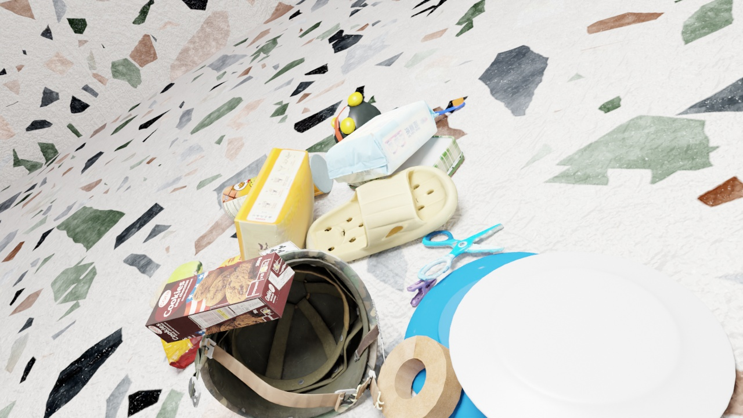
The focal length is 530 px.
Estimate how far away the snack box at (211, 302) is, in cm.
50.3
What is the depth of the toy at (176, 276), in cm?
97.9
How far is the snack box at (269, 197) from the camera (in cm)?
85.5
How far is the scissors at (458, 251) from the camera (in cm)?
71.1
